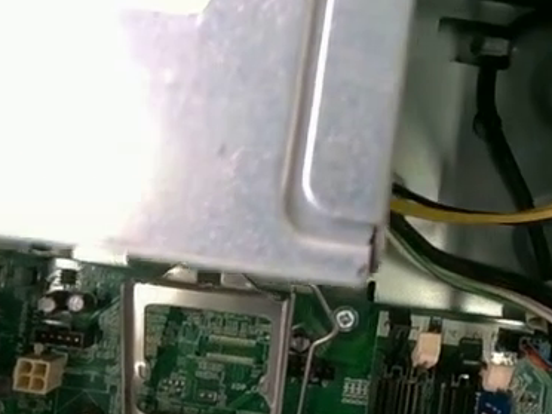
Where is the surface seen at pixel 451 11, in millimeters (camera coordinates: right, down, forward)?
(60, -67, 205)

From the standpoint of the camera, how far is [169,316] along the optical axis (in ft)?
0.610

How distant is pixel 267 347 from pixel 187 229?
5.75 inches

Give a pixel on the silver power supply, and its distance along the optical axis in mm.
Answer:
(101, 71), 47 mm

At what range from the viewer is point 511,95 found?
202 millimetres

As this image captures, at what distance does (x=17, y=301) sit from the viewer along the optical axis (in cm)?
18.7

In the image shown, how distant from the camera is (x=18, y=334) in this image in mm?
186

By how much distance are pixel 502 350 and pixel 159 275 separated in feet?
0.362

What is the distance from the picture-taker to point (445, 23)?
204 millimetres

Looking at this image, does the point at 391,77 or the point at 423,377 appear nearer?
the point at 391,77

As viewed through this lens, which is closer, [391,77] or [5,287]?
[391,77]

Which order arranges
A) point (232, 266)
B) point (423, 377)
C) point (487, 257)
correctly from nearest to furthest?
point (232, 266), point (423, 377), point (487, 257)

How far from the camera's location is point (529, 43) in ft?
0.667

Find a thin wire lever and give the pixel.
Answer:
[306, 364]

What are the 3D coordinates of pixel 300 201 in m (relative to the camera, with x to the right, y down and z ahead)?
(0.002, 0.000, 0.046)

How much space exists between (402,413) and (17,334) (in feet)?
0.407

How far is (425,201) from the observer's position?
16.4 cm

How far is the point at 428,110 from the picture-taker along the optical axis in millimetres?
202

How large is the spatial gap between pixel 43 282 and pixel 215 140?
15.9 centimetres
